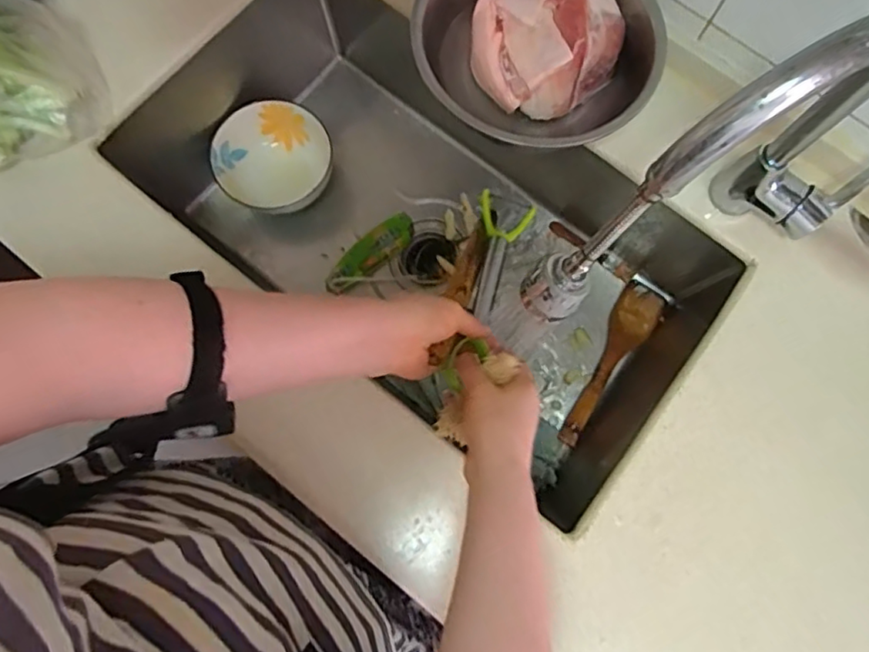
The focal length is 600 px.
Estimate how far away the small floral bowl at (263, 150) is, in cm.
84.2
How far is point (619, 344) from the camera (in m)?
0.807
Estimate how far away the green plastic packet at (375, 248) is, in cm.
84.9
